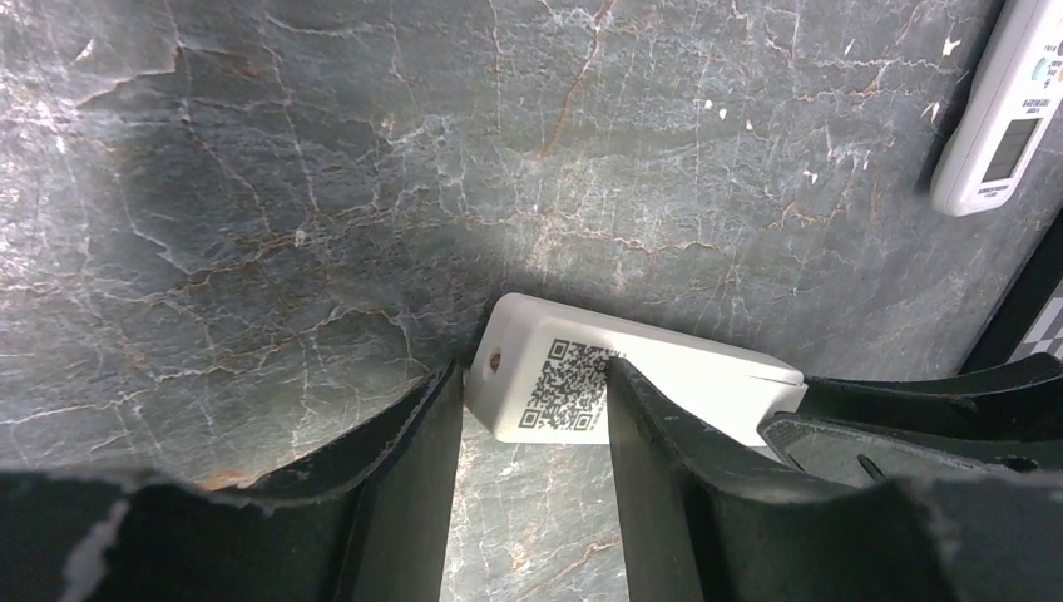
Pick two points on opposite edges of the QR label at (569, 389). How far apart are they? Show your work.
Physical span ~ 2.5 cm
Edges: (557, 429), (584, 344)
Apparent span = sqrt((584 - 557)**2 + (429 - 344)**2) = 89 px
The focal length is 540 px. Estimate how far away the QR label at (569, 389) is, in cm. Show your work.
Distance from the camera = focal length * physical span / apparent span = 540 * 2.5 / 89 = 15.2 cm
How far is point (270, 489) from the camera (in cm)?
6.7
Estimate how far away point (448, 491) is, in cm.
11.8
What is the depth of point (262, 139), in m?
0.102
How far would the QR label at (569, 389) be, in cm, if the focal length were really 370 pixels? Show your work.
Distance from the camera = focal length * physical span / apparent span = 370 * 2.5 / 89 = 10.4 cm
